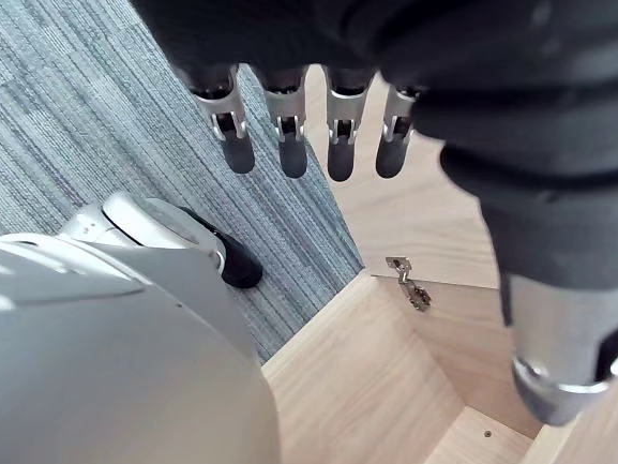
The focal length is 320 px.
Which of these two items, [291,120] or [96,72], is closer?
[291,120]

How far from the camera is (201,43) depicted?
0.069m

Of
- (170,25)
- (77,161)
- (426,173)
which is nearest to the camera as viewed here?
(170,25)

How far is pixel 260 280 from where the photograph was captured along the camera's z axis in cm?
60.7

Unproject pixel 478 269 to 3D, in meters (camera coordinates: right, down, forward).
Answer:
(0.204, 0.045, 0.380)

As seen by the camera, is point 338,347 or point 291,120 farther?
point 338,347

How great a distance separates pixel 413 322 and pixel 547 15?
624 mm

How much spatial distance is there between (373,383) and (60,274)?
554 millimetres

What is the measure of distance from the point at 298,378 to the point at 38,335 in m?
0.482

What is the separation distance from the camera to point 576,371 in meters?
0.057

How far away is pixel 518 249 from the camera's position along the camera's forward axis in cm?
5.1

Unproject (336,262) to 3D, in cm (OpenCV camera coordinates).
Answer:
(5.9, 6.1, 66.5)

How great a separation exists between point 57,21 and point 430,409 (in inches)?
36.25

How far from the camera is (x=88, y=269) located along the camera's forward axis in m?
0.182

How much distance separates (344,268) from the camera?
2.199ft

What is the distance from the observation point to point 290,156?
0.168m

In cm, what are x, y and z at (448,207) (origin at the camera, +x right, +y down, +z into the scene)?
(16.6, -2.9, 37.6)

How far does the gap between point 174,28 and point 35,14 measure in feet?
2.128

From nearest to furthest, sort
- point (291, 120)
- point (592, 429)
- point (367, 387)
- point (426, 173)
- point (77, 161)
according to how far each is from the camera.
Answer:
1. point (291, 120)
2. point (592, 429)
3. point (426, 173)
4. point (77, 161)
5. point (367, 387)

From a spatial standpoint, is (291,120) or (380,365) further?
(380,365)

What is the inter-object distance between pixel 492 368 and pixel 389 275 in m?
0.209

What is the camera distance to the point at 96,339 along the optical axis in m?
0.132

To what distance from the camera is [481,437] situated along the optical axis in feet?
1.931
